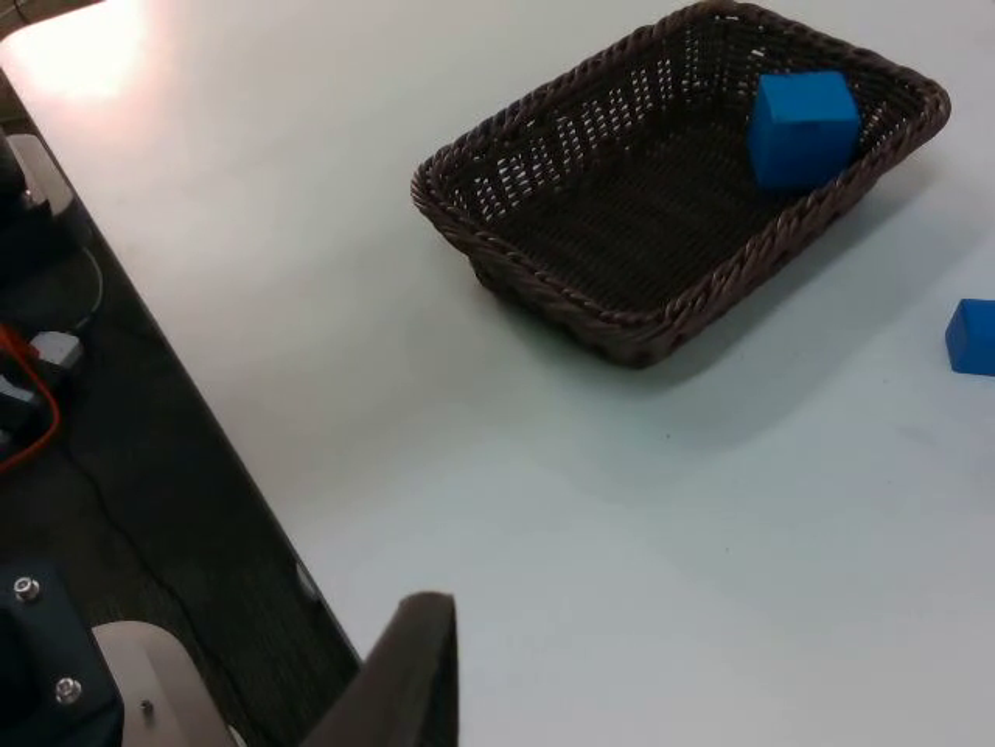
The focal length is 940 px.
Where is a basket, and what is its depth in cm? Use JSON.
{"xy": [527, 294], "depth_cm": 48.7}
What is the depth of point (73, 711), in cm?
34.7
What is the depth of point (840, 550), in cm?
44.4
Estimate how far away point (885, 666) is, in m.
0.405
